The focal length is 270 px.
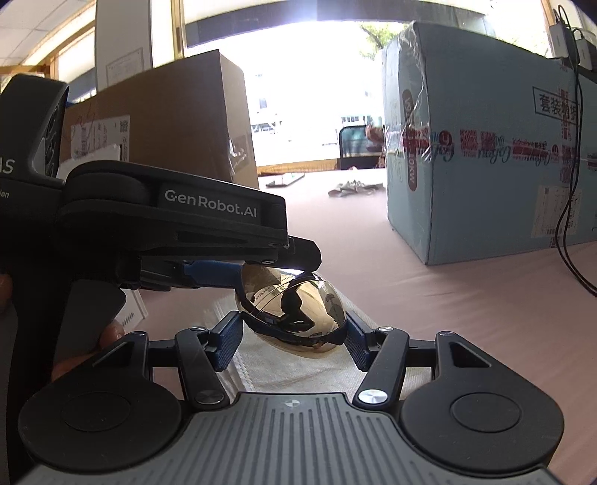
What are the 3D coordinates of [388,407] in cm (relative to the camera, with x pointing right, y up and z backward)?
(2.3, -3.7, -5.4)

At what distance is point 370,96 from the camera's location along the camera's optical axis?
3185 mm

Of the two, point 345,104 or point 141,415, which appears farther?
point 345,104

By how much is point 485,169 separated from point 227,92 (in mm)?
324

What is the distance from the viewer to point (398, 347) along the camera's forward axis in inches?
3.09

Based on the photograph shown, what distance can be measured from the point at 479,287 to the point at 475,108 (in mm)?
198

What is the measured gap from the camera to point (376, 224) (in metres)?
0.450

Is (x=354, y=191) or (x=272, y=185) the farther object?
(x=272, y=185)

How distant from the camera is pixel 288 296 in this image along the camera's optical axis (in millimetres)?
130

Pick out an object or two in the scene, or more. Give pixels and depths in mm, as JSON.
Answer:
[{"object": "white padded cloth", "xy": [299, 373], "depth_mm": 193}, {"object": "pink tabletop", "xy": [466, 317], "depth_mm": 213}, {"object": "shiny gold egg-shaped case", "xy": [295, 313], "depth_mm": 124}]

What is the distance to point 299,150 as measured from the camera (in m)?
3.501

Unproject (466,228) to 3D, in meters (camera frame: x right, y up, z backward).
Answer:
(0.211, 0.026, -0.283)

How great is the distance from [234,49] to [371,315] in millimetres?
3801

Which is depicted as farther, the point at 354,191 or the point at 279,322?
the point at 354,191

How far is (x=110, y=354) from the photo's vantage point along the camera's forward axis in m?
0.069

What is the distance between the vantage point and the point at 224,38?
2771 millimetres

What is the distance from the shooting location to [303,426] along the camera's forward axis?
0.158 feet

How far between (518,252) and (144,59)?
197.1 cm
